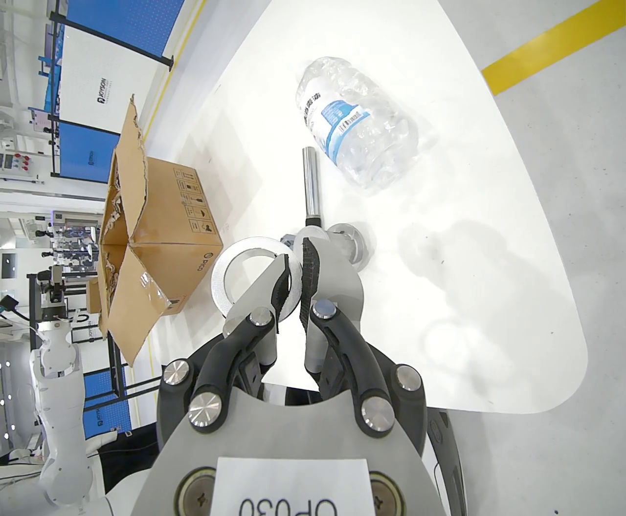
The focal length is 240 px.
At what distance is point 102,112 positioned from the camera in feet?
9.504

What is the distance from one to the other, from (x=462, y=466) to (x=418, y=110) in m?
1.028

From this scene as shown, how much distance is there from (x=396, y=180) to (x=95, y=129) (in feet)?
14.279

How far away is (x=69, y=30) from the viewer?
1987mm

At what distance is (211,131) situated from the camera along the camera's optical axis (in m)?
0.502

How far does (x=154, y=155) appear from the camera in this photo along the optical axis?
291.0 centimetres

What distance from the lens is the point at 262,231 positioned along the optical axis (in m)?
0.383

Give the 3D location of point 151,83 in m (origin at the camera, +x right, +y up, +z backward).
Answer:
(-1.788, 2.012, -2.732)

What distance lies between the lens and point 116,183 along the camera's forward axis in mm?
505

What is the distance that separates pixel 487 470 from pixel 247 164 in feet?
3.550

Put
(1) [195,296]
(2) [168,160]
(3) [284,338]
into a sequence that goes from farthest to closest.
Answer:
(2) [168,160] → (1) [195,296] → (3) [284,338]

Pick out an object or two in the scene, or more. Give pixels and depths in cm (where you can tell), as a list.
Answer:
- clear water bottle [355,122]
- metal rod [311,182]: 28.9 cm
- white table [490,292]
- flat silver ring [252,243]

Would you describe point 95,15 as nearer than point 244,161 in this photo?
No

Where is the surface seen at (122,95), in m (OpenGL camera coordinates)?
(-2.183, 1.913, -2.776)

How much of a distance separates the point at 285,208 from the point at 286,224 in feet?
0.074

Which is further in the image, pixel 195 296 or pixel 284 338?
pixel 195 296

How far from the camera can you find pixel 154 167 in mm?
468

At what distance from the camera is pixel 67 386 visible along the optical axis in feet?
1.942
